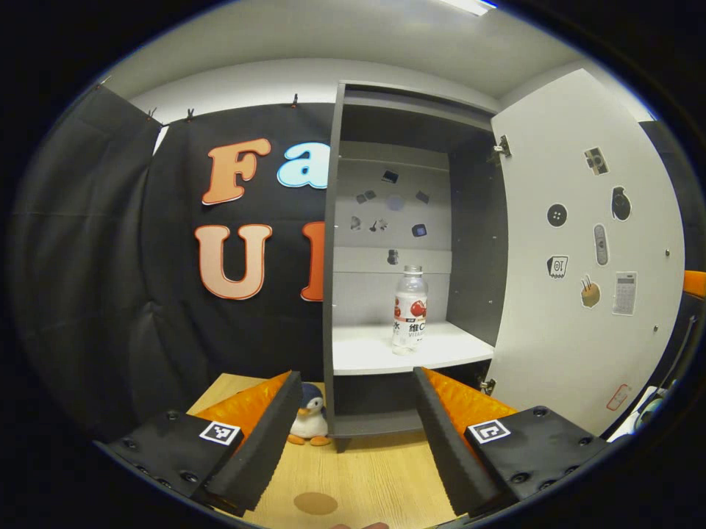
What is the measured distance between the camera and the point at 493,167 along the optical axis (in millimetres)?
453

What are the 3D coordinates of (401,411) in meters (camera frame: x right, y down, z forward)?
(0.116, 0.415, 0.473)

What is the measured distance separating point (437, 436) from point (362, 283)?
60.1cm

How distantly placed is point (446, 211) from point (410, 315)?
1.428 ft

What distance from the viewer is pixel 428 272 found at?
687 mm

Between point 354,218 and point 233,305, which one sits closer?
point 354,218

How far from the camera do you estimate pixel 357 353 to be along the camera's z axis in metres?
0.457

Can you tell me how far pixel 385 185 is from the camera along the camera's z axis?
0.677 m

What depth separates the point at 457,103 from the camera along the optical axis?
0.391 metres

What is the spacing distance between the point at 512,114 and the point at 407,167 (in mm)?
399

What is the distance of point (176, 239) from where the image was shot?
0.795m

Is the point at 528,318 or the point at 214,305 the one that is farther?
the point at 214,305

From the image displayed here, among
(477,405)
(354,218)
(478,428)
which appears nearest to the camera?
(478,428)

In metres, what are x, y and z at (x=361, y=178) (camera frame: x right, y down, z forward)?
(0.023, -0.291, 0.670)

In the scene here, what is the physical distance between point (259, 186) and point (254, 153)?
191 mm

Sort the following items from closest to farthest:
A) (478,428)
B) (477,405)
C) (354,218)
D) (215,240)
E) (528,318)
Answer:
(478,428) → (477,405) → (528,318) → (354,218) → (215,240)

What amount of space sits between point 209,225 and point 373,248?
2.142 ft

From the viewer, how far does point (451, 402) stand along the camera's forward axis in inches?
3.79

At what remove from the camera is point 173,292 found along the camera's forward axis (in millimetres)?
786

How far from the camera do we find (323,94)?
88.7cm

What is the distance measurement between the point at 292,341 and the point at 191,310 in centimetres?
46.4

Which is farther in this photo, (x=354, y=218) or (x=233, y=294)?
(x=233, y=294)

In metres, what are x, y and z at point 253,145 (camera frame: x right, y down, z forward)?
(-0.429, -0.575, 0.830)
